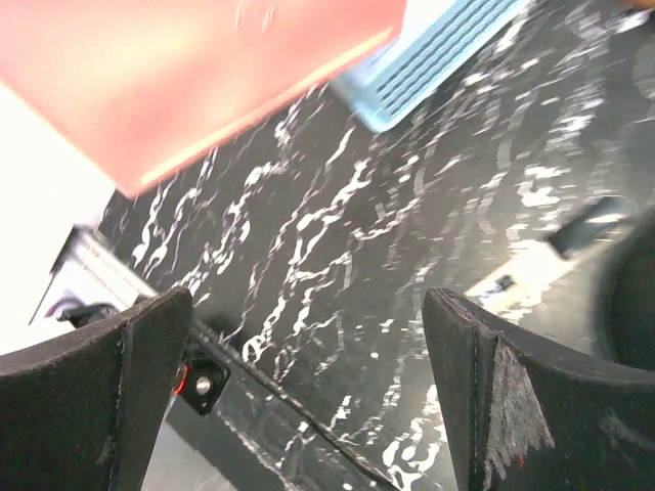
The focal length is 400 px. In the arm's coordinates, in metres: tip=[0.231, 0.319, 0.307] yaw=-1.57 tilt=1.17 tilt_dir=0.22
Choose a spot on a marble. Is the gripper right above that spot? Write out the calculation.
Marble: at (308, 234)
Spot straight below the gripper: (445, 326)
Gap right in the picture ≈ -0.153 m
Gap up in the picture ≈ 0.114 m
Picture right, in the arm's axes = (cos(yaw), sin(yaw)) = (cos(-1.57), sin(-1.57)) = (0.001, -1.000)
Picture up, in the arm's axes = (-sin(yaw), cos(yaw)) = (1.000, 0.001)
Move = gap right × picture right + gap up × picture up = -0.153 × (0.001, -1.000) + 0.114 × (1.000, 0.001) = (0.114, 0.153) m
New position = tip + move = (0.231, 0.319) + (0.114, 0.153) = (0.345, 0.472) m
Distance to move = √(0.114² + 0.153²) = 0.191 m
Lined up (within 0.02 m)? 0.191 ≥ 0.02, so no
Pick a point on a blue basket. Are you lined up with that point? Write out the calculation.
Blue basket: at (383, 87)
Spot straight below the gripper: (445, 326)
Gap right in the picture ≈ -0.032 m
Gap up in the picture ≈ 0.241 m
Picture right, in the arm's axes = (cos(yaw), sin(yaw)) = (cos(-1.57), sin(-1.57)) = (0.001, -1.000)
Picture up, in the arm's axes = (-sin(yaw), cos(yaw)) = (1.000, 0.001)
Move = gap right × picture right + gap up × picture up = -0.032 × (0.001, -1.000) + 0.241 × (1.000, 0.001) = (0.241, 0.032) m
New position = tip + move = (0.231, 0.319) + (0.241, 0.032) = (0.472, 0.351) m
Distance to move = √(0.241² + 0.032²) = 0.243 m
Lined up (within 0.02 m)? 0.243 ≥ 0.02, so no
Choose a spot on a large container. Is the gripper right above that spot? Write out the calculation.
Large container: at (146, 82)
Spot straight below the gripper: (445, 326)
Gap right in the picture ≈ -0.114 m
Gap up in the picture ≈ 0.134 m
Picture right, in the arm's axes = (cos(yaw), sin(yaw)) = (cos(-1.57), sin(-1.57)) = (0.001, -1.000)
Picture up, in the arm's axes = (-sin(yaw), cos(yaw)) = (1.000, 0.001)
Move = gap right × picture right + gap up × picture up = -0.114 × (0.001, -1.000) + 0.134 × (1.000, 0.001) = (0.134, 0.114) m
New position = tip + move = (0.231, 0.319) + (0.134, 0.114) = (0.365, 0.433) m
Distance to move = √(0.134² + 0.114²) = 0.176 m
Lined up (within 0.02 m)? 0.176 ≥ 0.02, so no
